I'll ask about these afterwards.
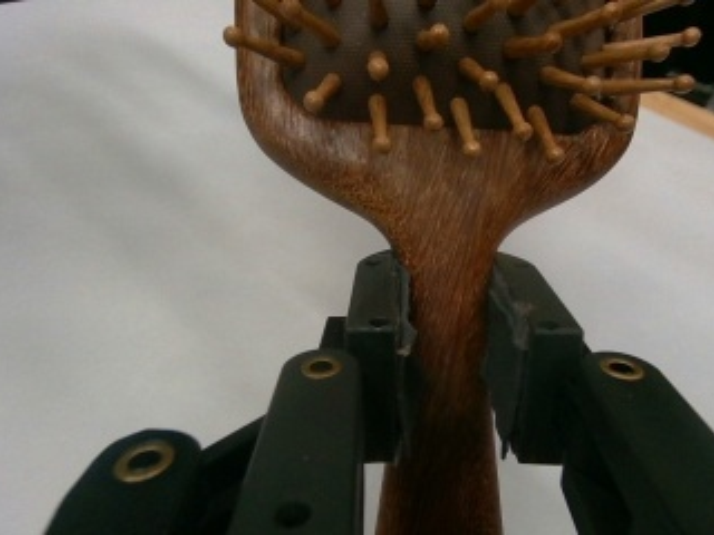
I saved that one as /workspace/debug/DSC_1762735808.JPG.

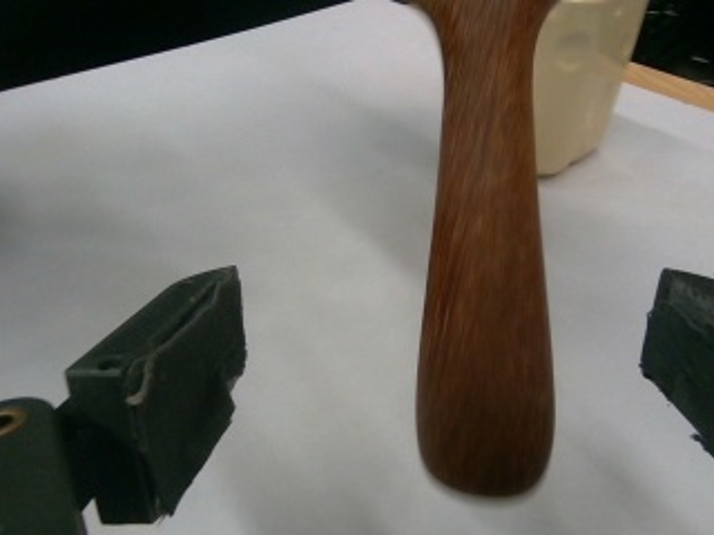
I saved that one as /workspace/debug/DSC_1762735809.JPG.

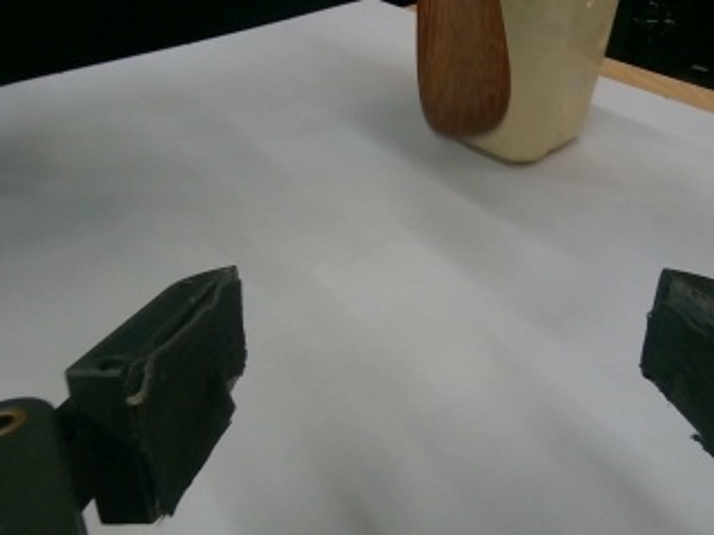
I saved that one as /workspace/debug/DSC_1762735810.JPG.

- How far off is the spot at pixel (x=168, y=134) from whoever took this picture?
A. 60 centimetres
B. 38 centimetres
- B
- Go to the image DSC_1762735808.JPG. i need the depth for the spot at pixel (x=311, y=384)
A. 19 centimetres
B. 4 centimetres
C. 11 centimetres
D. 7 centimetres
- D
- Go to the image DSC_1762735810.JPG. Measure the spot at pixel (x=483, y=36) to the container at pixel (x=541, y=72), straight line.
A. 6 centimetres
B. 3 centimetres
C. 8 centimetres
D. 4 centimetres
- D
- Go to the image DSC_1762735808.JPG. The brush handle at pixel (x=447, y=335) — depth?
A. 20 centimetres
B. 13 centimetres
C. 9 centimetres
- C
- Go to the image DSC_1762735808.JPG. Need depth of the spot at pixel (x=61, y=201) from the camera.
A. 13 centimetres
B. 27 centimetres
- B
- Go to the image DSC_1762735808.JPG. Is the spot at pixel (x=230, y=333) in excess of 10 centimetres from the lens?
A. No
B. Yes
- B
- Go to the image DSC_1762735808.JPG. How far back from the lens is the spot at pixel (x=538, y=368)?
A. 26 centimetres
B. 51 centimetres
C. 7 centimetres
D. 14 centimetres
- C
